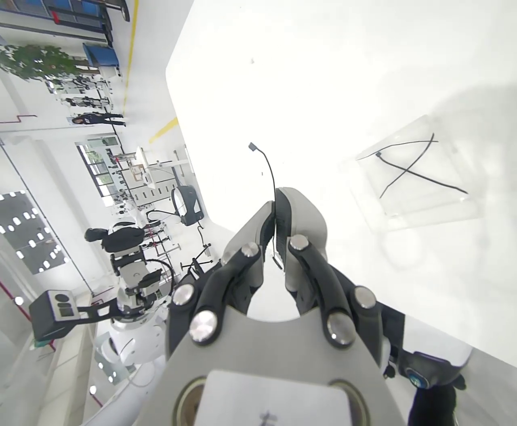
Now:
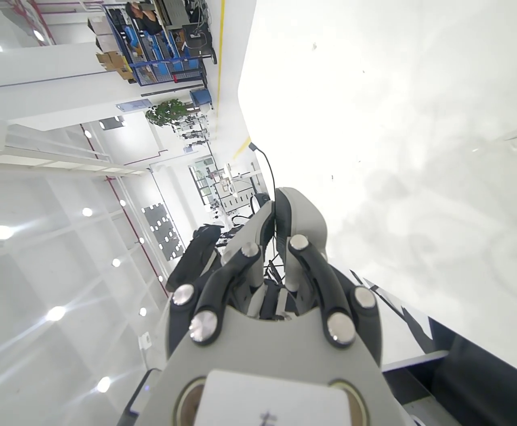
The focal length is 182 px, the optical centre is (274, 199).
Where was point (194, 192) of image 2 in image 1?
[84, 179]
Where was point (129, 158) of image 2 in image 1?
out of view
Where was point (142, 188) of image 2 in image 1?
out of view
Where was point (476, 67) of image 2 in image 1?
[347, 115]
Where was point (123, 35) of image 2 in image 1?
out of view
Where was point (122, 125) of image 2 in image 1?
out of view
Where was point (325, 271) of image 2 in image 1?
on the gripper
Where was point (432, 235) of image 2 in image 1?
[325, 217]
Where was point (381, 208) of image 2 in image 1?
hidden
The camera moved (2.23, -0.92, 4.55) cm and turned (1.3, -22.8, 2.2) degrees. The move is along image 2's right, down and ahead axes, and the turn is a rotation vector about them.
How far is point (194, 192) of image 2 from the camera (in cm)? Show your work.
In image 1: (84, 179)
Lens distortion: small
Without the rotation = (84, 179) rotated by (-1.3, 22.8, -2.2) degrees = (195, 192)
Parallax in x = 195 - 194 = 1 px, too small to triangulate
Estimated depth ~ 607.4 cm
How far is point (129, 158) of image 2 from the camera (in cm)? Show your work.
In image 1: out of view, so can't triangulate
Estimated depth ~ 565.8 cm
